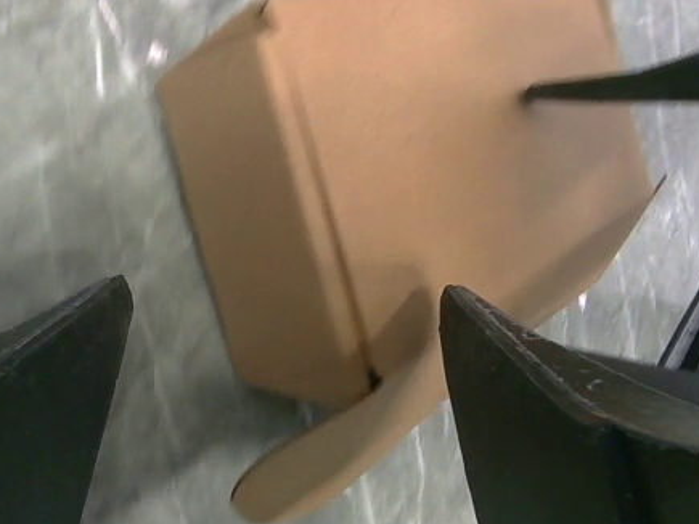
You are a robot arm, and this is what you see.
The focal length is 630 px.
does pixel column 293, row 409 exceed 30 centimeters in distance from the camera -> no
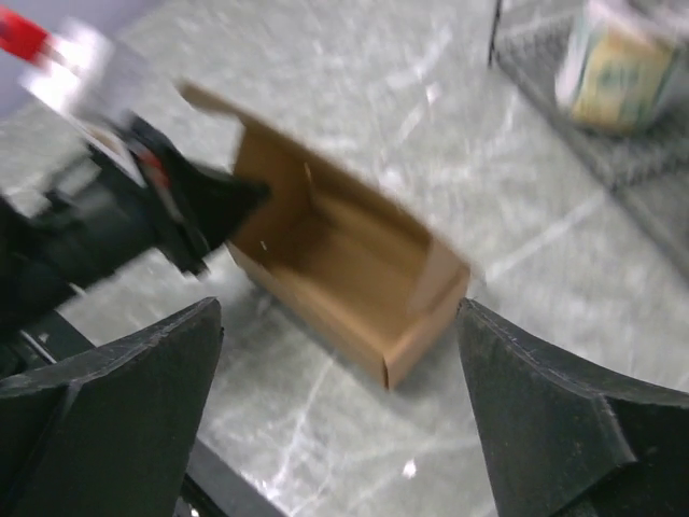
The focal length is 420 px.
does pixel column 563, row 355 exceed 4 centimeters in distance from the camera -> yes
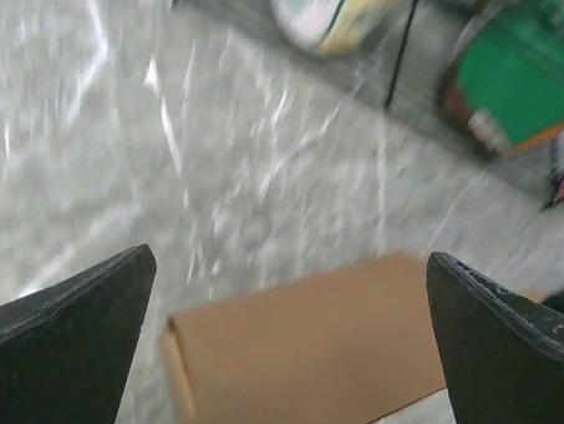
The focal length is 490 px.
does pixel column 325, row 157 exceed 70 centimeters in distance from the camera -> no
